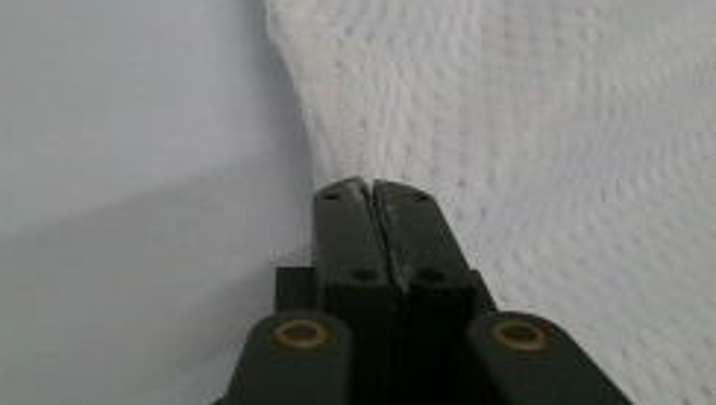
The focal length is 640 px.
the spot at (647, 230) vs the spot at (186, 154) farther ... The spot at (647, 230)
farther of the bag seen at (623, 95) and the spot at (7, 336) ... The bag seen at (623, 95)
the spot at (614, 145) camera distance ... 0.186 m
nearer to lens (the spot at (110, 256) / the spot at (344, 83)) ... The spot at (110, 256)
